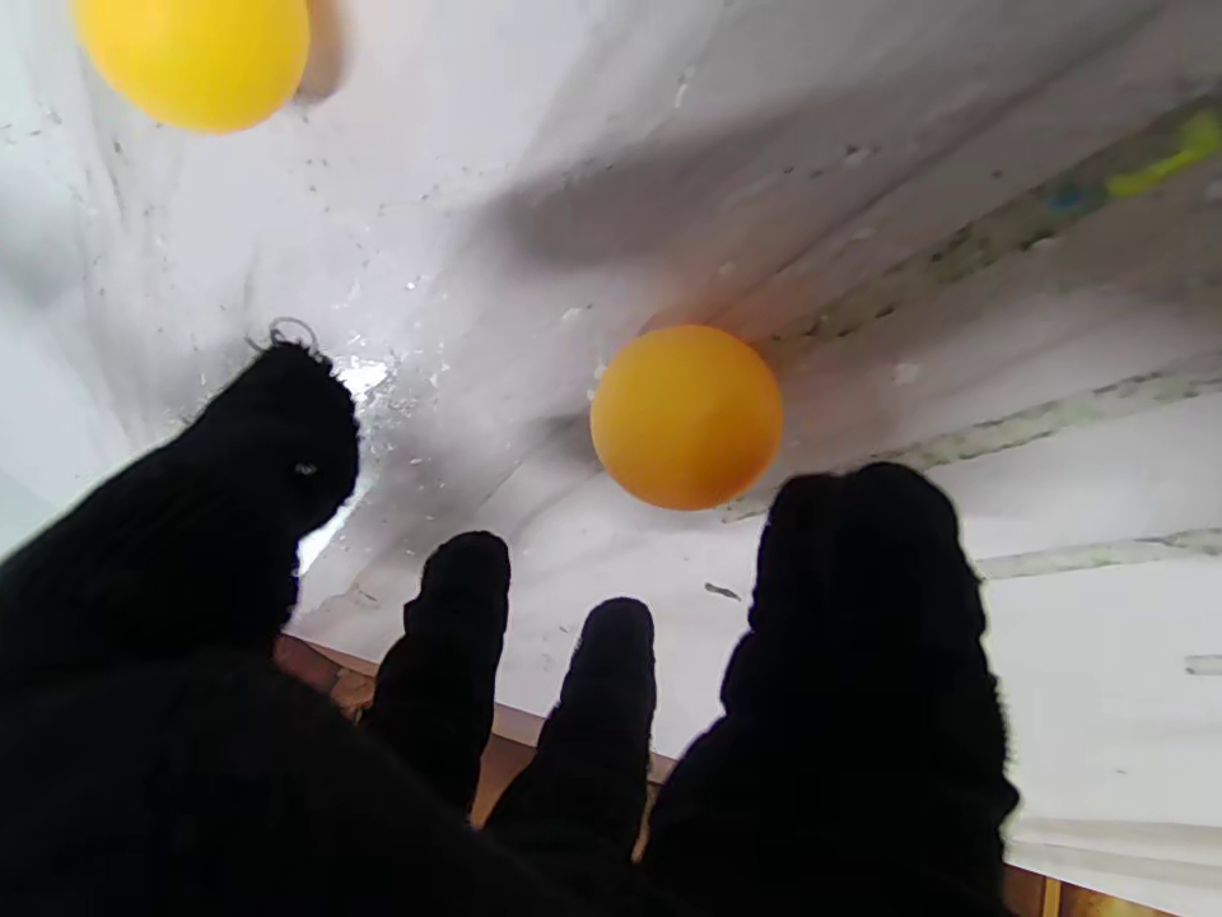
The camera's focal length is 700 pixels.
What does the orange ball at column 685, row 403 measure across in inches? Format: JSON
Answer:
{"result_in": 1.5}
